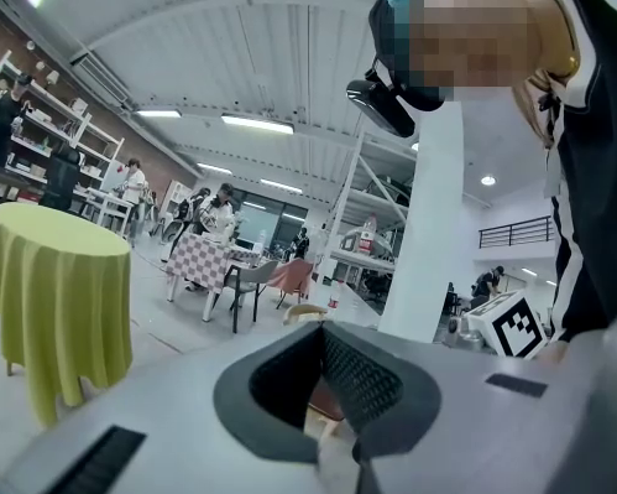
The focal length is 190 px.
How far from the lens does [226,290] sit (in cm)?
283.2

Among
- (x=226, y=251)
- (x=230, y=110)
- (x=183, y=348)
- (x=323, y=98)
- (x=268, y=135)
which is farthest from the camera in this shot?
(x=268, y=135)

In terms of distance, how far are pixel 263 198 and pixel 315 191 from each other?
1.612m

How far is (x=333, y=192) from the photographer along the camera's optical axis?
483.3 centimetres

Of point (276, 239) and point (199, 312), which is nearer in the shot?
point (199, 312)

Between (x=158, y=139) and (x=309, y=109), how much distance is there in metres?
4.683

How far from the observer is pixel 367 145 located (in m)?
1.286

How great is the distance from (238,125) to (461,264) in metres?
8.340

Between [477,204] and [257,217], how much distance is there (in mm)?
8622

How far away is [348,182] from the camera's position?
118.7 cm

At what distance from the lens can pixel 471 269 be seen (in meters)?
5.856

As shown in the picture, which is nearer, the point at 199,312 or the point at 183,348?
the point at 183,348

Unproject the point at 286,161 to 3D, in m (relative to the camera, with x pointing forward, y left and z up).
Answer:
(4.142, 0.536, 2.005)

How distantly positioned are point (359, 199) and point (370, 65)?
1520 mm

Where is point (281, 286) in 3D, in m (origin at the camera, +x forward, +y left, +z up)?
(2.908, 0.425, -0.621)

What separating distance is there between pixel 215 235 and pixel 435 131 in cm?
215.4

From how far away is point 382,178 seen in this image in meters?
1.308

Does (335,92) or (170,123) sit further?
(170,123)

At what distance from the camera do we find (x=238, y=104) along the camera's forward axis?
98.71 inches

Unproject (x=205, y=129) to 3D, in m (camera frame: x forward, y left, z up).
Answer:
(3.442, 2.315, 2.570)

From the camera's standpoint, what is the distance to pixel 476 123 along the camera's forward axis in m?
3.232

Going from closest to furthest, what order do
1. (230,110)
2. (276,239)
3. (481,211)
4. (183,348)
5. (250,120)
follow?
(183,348), (250,120), (230,110), (276,239), (481,211)

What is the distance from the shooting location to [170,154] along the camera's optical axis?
4214 mm
